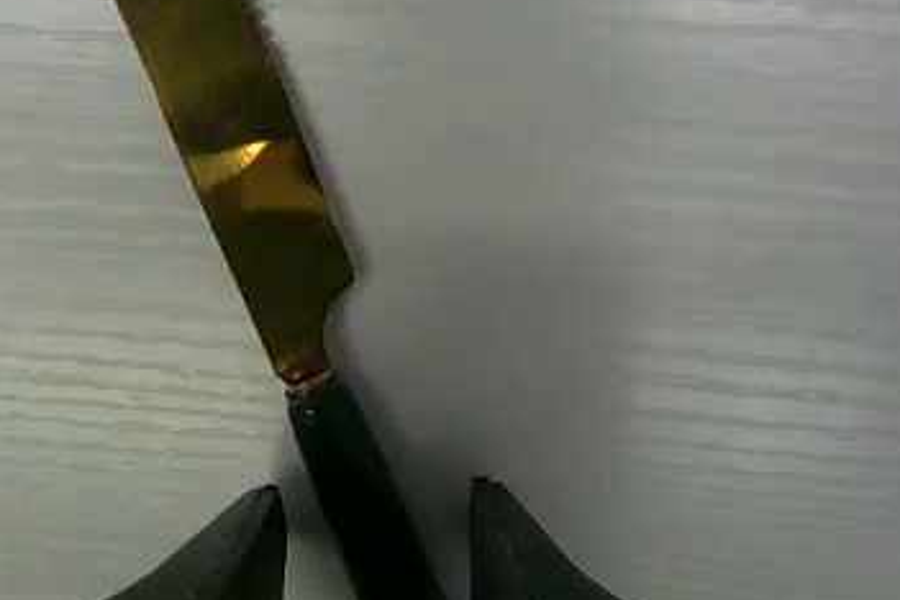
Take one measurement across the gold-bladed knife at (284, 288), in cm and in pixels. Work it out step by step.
True size: about 1.5 cm
Edge pixels: (246, 304), (349, 262)
Apparent size = sqrt((349 - 246)^2 + (304 - 262)^2) = 111 px
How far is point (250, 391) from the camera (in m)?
0.148
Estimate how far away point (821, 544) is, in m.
0.144
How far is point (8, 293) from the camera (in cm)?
14.8
